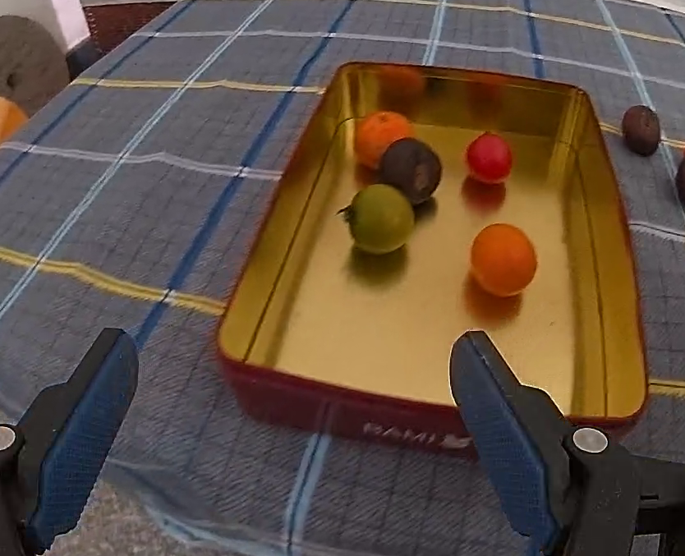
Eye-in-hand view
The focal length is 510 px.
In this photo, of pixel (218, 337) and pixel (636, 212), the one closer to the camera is pixel (218, 337).
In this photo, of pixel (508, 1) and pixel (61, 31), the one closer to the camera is pixel (508, 1).
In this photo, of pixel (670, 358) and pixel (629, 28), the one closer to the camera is pixel (670, 358).
